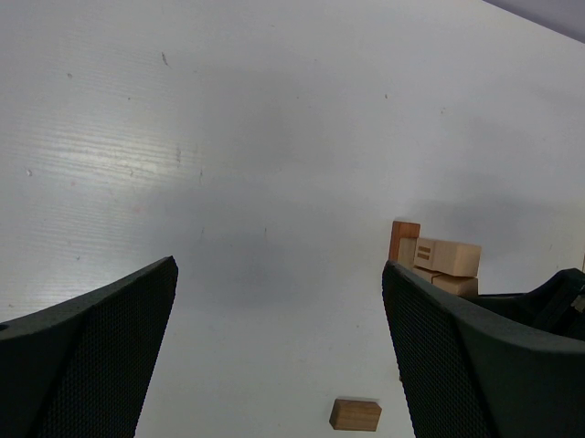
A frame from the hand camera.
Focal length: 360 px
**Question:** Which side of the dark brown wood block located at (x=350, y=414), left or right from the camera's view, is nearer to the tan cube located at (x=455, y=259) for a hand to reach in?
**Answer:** Right

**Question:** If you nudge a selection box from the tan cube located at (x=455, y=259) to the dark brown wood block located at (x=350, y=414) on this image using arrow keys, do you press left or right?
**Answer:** Left

